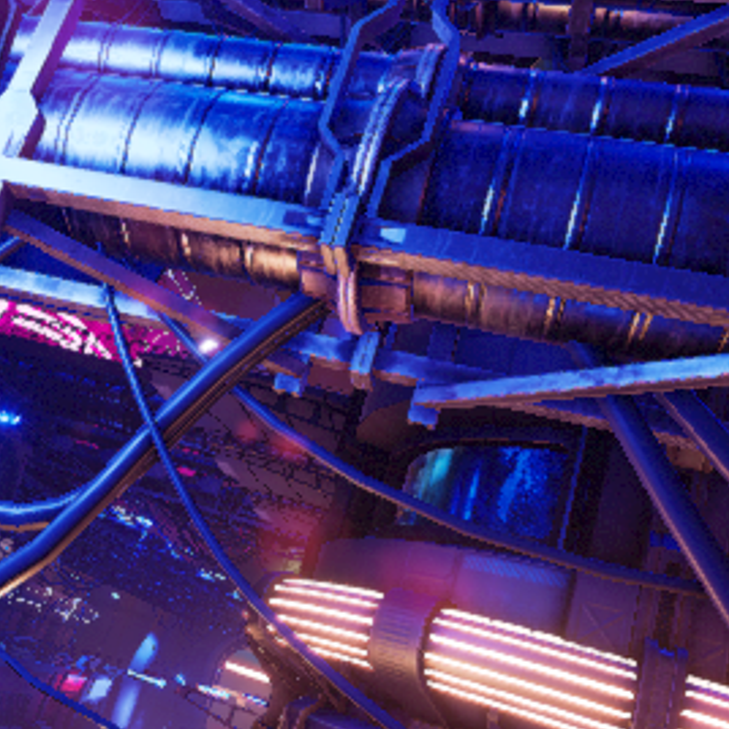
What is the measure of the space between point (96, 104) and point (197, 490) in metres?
33.7

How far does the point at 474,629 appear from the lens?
7.98 m

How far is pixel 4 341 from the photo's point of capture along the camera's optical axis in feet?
129

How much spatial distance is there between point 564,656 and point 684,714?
96cm

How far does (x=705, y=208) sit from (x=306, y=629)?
5821mm

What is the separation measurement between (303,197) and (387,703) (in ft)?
19.0

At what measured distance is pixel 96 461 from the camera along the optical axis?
39.3m

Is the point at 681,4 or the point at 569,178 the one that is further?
the point at 681,4

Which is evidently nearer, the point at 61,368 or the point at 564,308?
the point at 564,308

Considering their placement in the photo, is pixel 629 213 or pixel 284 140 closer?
pixel 629 213

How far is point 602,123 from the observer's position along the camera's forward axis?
21.6 ft

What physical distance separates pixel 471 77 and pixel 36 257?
13.9 feet

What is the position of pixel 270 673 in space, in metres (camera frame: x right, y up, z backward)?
(-1.35, -4.24, -11.76)

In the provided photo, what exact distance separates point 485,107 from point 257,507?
63.8 ft

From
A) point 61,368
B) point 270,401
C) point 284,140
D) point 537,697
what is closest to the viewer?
point 284,140

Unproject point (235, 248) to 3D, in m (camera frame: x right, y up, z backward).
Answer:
(-0.94, 0.80, -6.00)

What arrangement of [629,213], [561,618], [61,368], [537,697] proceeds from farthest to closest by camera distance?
1. [61,368]
2. [561,618]
3. [537,697]
4. [629,213]

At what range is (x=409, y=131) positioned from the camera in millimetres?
5636

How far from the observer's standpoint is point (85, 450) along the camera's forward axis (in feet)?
128

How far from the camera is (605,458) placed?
30.2 ft

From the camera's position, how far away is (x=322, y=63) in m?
6.94

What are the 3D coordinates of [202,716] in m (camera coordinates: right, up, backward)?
(-13.45, -28.63, -68.65)

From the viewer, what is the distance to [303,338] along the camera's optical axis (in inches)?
278
